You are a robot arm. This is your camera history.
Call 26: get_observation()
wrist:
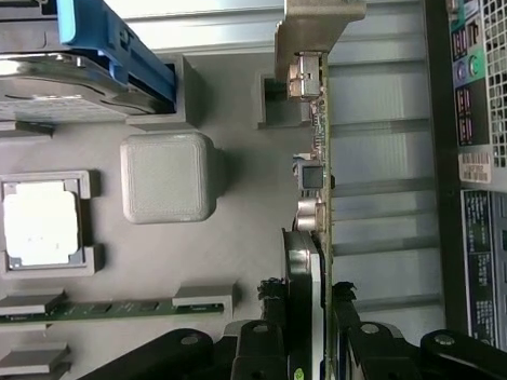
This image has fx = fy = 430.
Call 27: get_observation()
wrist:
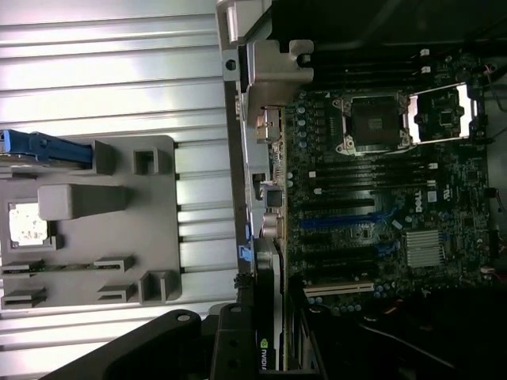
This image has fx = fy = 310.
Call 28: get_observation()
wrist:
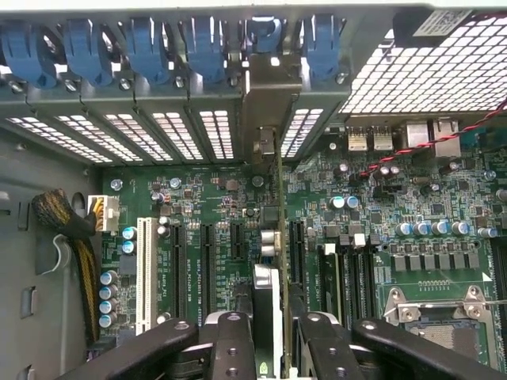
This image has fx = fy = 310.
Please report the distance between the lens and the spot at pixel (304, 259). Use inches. 8.3 inches
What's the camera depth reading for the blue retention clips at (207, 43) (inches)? 4.0 inches
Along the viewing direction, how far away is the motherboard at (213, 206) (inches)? 8.6 inches
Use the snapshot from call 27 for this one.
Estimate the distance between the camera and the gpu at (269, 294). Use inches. 5.5 inches
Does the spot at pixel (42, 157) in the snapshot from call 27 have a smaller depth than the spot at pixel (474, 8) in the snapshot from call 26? no
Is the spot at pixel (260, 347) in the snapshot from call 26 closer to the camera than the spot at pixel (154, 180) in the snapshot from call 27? yes
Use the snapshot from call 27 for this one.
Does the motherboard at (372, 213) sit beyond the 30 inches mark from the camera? no
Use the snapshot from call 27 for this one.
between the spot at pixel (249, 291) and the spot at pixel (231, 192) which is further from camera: the spot at pixel (231, 192)
